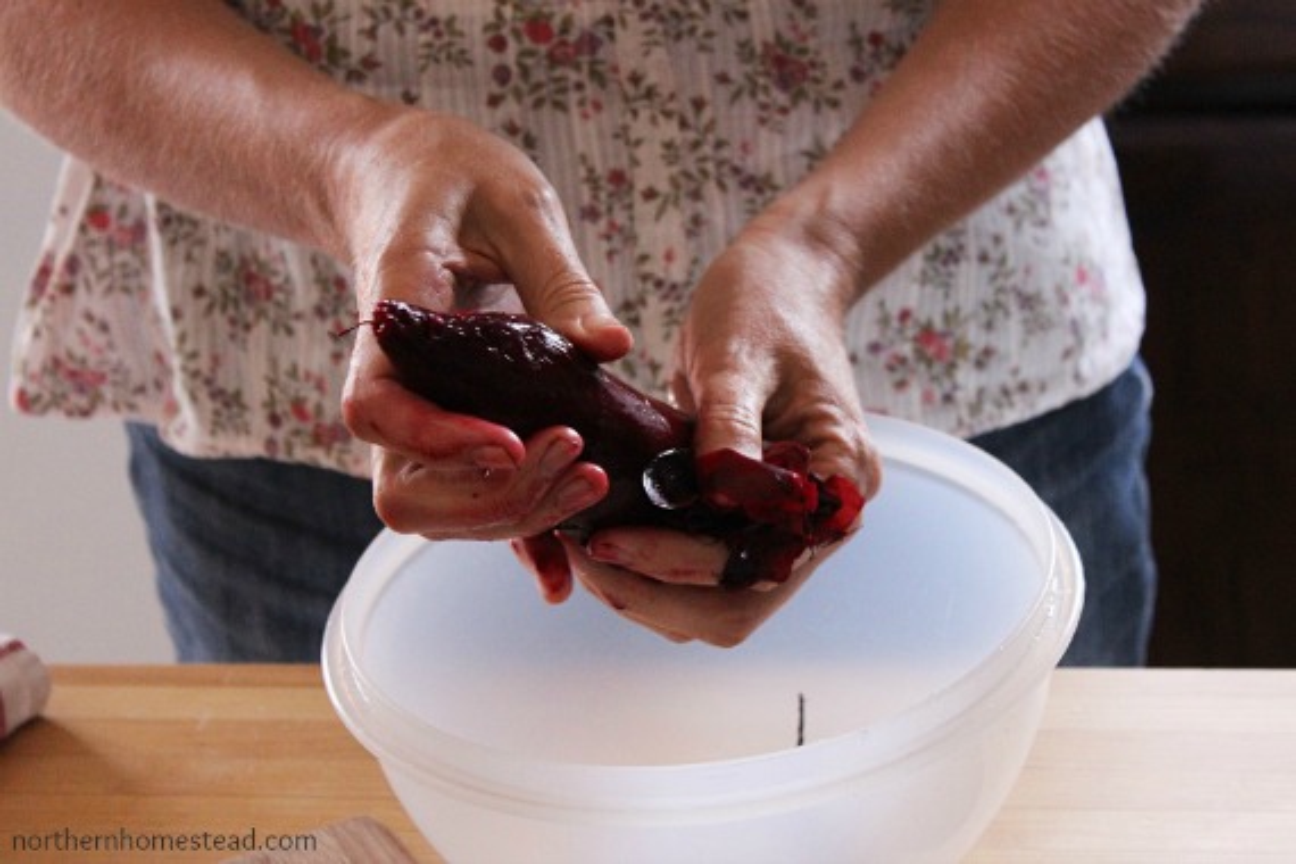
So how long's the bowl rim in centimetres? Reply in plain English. About 23.3 cm, I think.
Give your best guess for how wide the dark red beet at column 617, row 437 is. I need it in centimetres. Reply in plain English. Approximately 5.1 cm.
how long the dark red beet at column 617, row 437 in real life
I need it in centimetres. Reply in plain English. Somewhere around 16.6 cm.
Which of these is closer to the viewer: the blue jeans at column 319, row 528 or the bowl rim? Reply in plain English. The bowl rim.
